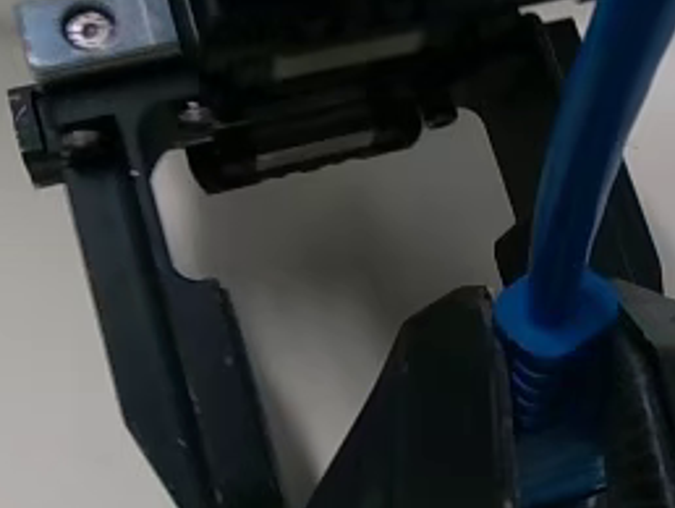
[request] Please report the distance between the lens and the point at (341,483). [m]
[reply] 0.071
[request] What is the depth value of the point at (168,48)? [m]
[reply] 0.121
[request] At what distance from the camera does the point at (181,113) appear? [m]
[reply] 0.128
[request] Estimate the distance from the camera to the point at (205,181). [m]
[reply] 0.142
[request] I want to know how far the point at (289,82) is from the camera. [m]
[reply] 0.124
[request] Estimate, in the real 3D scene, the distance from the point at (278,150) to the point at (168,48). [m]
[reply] 0.024
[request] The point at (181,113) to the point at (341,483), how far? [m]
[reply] 0.068
